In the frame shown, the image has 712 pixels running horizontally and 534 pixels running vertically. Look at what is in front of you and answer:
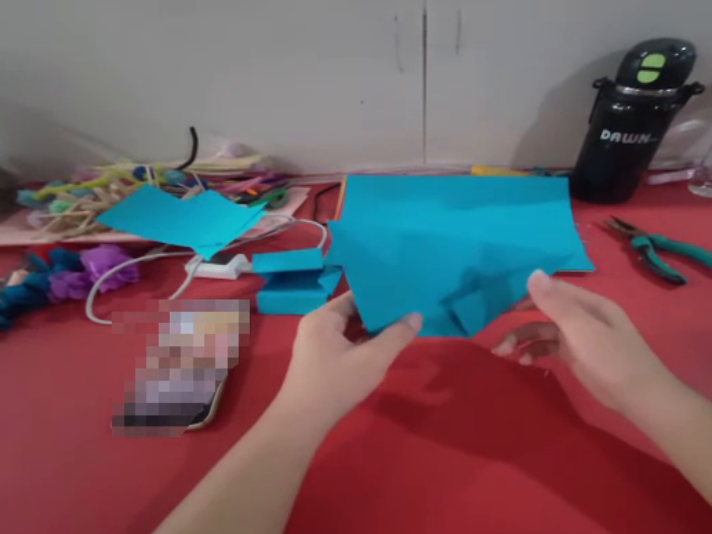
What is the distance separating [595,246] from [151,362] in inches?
18.88

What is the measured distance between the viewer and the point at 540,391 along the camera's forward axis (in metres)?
0.323

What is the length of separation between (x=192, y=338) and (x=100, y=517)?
17.3cm

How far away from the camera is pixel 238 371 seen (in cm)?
38.7

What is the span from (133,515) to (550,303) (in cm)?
33.1

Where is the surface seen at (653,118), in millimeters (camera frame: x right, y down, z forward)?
(332, -220, 451)

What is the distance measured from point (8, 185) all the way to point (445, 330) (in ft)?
2.326

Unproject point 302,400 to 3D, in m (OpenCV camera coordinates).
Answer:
(-0.032, 0.108, 0.261)

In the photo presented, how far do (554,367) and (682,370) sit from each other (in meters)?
0.112

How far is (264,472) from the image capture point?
242mm

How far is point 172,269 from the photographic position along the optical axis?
0.532 m

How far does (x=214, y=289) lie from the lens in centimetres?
46.8

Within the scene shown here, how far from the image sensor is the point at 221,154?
65.0 cm

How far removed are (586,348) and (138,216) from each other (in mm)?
514

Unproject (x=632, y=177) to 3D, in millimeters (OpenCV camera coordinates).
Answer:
(357, -153, 520)

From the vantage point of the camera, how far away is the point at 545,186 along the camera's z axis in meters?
0.586

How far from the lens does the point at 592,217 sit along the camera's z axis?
1.703 feet

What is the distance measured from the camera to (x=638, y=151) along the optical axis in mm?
485
